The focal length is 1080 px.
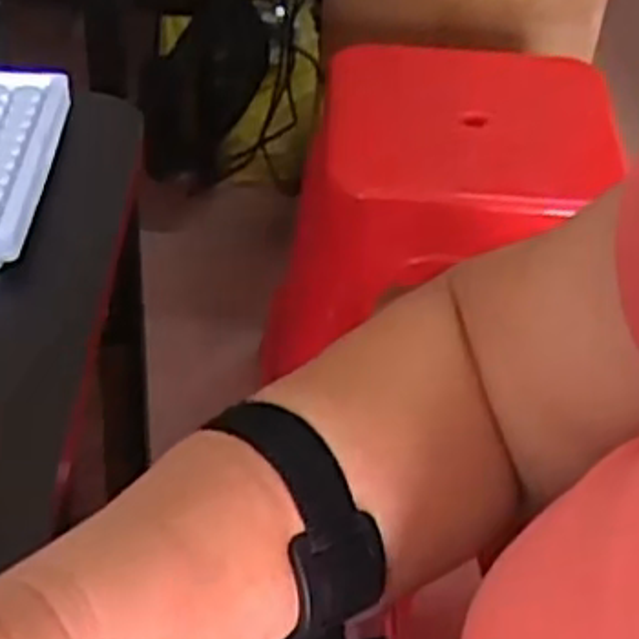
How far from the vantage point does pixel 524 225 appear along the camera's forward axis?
1.02 metres

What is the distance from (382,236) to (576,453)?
0.71m

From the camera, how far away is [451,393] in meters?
0.35

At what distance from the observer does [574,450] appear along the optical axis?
34.6 cm

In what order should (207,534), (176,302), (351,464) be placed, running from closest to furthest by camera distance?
(207,534)
(351,464)
(176,302)

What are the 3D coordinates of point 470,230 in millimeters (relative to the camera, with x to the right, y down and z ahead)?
(138, -81, 1019)

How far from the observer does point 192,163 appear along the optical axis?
1816mm

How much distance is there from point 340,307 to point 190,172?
2.365 ft

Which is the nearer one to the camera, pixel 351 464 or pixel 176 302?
pixel 351 464

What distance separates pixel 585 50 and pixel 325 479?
4.129 feet

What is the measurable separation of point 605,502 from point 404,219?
0.76 metres

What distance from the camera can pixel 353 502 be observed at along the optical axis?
330mm

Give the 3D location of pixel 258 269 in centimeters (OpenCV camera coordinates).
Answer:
(-9.7, -7.8, 169.9)

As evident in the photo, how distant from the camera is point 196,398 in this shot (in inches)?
63.71

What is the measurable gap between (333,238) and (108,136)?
0.57m

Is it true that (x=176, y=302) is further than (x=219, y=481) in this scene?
Yes

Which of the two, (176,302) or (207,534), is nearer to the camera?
(207,534)

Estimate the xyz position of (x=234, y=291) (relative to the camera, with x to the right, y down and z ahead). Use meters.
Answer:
(-0.135, -0.044, 1.695)

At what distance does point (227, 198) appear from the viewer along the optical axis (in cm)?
171.6

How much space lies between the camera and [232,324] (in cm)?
168.3

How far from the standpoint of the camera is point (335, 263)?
1.14 m

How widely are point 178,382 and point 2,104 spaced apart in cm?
114.3

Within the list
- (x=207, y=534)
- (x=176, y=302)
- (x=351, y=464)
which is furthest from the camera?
(x=176, y=302)
